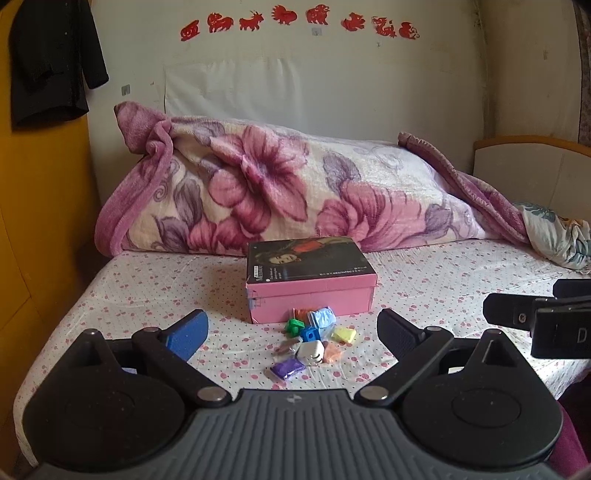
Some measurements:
1. So how far is the spot at pixel <496, 99> from the spot at pixel <432, 118>?
(a) 1.08 m
(b) 0.57 m
(c) 0.16 m
(d) 0.30 m
(b) 0.57 m
2. So how far is the spot at pixel <277, 323> from the spot at pixel <464, 124>?
(a) 0.21 m
(b) 1.72 m
(c) 0.43 m
(d) 0.86 m
(b) 1.72 m
3. So how far is the spot at pixel <159, 206> from the spot at pixel <413, 279>?
(a) 3.39 m
(b) 1.35 m
(c) 2.14 m
(d) 0.85 m
(d) 0.85 m
4. Which of the spot at pixel <413, 279> and the spot at pixel <159, 206> is at the greater distance from the camera?
(a) the spot at pixel <413, 279>
(b) the spot at pixel <159, 206>
(b) the spot at pixel <159, 206>
5. Work out whether the spot at pixel <140, 133> or the spot at pixel <432, 118> is the more distant one.
(a) the spot at pixel <140, 133>
(b) the spot at pixel <432, 118>
(b) the spot at pixel <432, 118>
